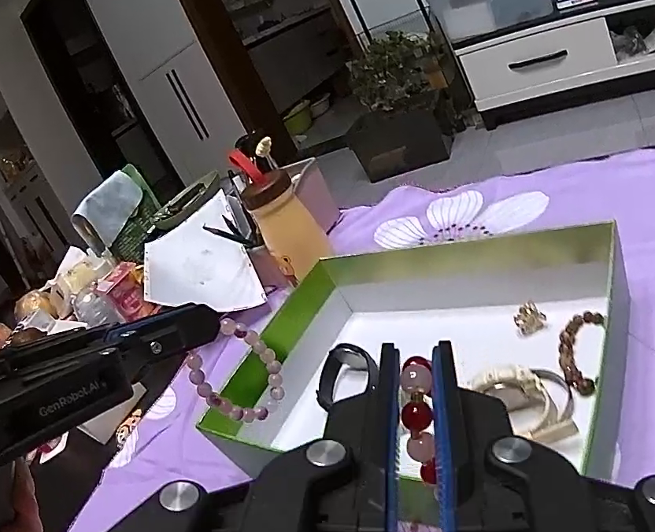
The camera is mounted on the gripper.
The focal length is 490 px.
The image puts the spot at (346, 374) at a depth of 42.5 centimeters.
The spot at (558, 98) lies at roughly 166.2 centimeters from the camera.
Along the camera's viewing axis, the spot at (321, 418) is 39.5 centimeters out.
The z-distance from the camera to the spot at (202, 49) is 258.2 centimeters.
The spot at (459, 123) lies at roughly 198.6 centimeters from the camera.
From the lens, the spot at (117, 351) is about 16.7 centimeters away.
